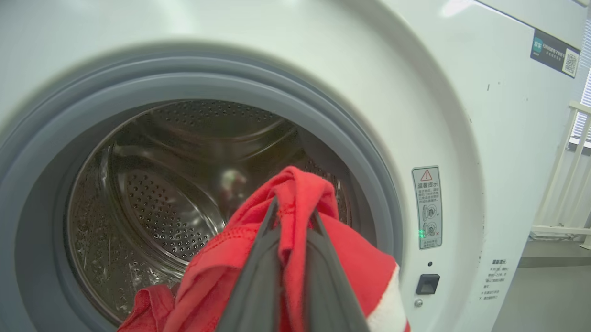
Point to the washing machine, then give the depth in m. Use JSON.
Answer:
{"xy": [464, 115], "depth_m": 0.170}

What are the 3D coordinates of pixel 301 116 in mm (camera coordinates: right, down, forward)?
(4, -32, 150)

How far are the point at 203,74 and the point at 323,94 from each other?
74 millimetres

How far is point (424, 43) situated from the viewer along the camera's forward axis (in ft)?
0.489

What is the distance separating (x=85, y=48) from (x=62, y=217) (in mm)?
163

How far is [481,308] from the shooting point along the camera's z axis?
0.734ft

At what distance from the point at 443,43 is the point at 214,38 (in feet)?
0.475

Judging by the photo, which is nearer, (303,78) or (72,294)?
(303,78)

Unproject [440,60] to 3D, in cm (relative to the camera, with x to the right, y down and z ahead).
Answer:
(9.6, -7.0, 15.4)

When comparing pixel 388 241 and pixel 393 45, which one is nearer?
pixel 393 45

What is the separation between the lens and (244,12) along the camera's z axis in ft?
0.424

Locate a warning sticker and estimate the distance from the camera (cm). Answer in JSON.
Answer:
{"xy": [428, 206], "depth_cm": 19.9}

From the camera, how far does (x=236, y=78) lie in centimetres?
13.8

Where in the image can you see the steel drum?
(167, 176)

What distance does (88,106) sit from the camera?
12.5cm

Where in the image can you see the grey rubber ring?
(358,148)

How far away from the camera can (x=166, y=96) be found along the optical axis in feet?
0.436

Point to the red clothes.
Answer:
(349, 262)

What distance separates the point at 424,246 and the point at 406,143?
0.098m

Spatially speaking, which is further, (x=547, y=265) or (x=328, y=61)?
(x=547, y=265)

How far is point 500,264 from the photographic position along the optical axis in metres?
0.214

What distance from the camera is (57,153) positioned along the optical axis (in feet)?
0.432
